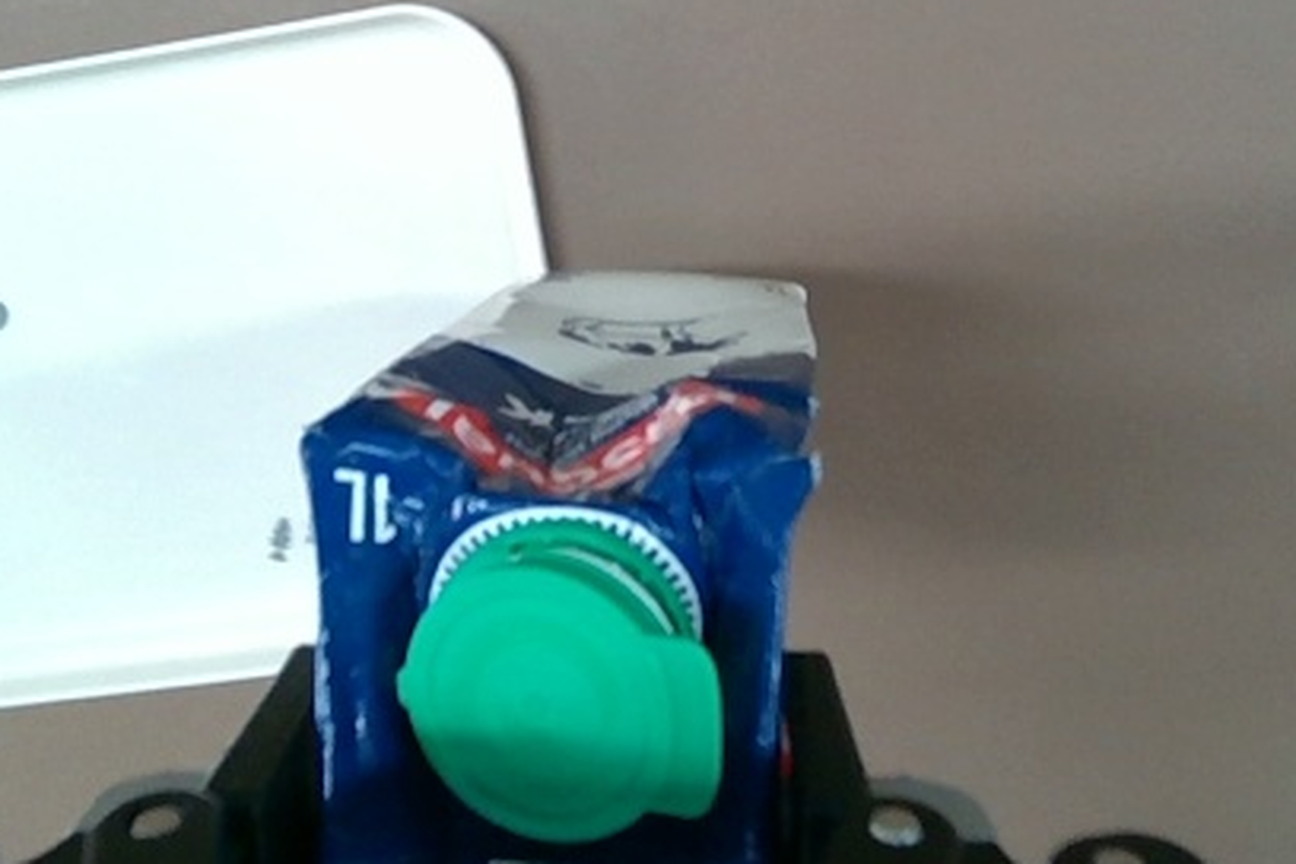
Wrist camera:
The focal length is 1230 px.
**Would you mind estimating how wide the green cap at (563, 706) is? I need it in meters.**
0.031m.

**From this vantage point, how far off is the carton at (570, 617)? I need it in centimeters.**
12.0cm.

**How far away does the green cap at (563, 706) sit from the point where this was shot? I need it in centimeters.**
12.1cm.

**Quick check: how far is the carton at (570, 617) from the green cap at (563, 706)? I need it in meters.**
0.009m.

